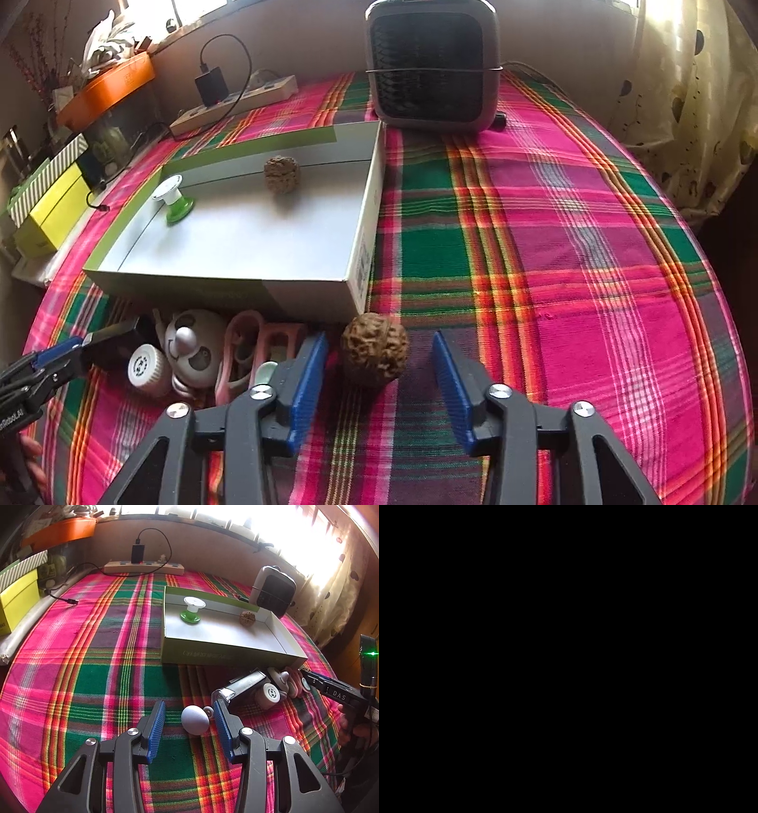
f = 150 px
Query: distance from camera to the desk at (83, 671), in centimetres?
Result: 12.7
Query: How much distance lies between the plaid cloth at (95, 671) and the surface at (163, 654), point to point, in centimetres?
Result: 7.7
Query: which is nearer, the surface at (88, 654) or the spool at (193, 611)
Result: surface at (88, 654)
